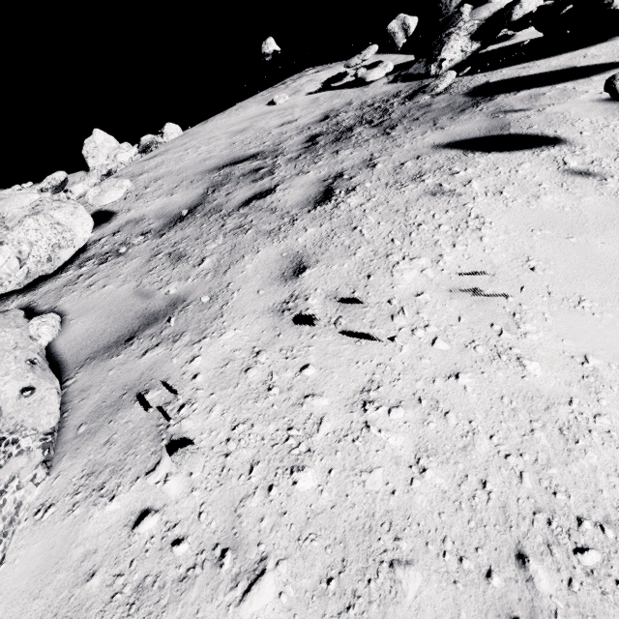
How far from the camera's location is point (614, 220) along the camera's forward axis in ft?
7.25

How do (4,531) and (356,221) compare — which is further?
(356,221)

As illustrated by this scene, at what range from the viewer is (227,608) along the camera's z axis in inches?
39.9

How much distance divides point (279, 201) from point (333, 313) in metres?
2.16

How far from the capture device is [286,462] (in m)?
1.35

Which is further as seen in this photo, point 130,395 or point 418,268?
point 418,268

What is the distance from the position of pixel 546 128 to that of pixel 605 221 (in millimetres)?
1748

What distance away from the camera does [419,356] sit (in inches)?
66.4

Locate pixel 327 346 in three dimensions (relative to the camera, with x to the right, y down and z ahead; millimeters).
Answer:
(106, 220, 1827)

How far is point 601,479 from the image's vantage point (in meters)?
1.15

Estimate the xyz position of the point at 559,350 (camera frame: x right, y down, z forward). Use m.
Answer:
(1.29, 0.21, 1.60)

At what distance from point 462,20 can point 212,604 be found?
10238 millimetres

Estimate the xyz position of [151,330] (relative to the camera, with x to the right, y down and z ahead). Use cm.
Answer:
(-120, 16, 234)

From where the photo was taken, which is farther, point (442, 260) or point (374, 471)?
point (442, 260)

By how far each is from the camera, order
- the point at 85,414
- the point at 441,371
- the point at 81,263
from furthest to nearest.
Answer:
the point at 81,263, the point at 85,414, the point at 441,371

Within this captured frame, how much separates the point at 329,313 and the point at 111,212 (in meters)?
4.64

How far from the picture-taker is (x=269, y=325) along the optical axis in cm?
203

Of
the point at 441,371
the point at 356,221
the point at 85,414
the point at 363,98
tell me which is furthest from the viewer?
the point at 363,98

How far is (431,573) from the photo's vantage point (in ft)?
3.33

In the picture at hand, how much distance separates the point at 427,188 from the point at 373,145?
75.4 inches

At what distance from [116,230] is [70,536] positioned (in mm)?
4159

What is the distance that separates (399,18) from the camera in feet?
23.4

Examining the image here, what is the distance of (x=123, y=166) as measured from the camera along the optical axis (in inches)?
417
